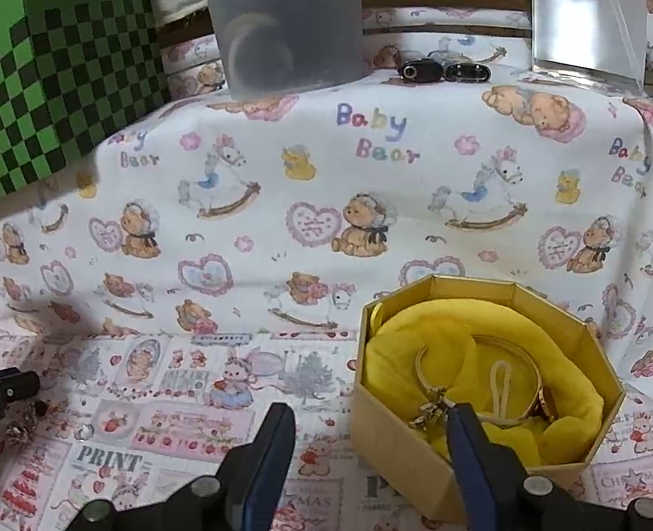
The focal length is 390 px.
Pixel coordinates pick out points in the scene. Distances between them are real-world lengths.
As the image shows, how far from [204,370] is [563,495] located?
206 millimetres

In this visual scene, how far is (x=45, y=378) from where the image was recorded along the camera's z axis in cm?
23.8

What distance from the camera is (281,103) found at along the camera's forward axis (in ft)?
0.542

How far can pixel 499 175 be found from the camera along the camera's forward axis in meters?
0.159

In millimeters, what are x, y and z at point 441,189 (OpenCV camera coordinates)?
(51, -35, 168)

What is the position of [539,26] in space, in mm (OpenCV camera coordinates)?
(111, -138, 161)

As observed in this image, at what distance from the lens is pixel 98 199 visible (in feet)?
0.656

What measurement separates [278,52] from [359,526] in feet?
0.708

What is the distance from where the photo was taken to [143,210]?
20.2 centimetres

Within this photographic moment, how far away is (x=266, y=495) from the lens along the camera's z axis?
0.246 ft

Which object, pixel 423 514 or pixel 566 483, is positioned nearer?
pixel 566 483

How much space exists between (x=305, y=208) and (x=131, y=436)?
0.161 meters

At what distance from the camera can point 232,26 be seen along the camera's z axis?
0.538 ft

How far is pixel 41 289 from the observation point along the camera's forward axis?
24.8 cm

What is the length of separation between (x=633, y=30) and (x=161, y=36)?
1.028 ft

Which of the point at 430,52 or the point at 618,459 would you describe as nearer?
the point at 618,459

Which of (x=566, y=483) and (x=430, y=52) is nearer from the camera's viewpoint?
(x=566, y=483)
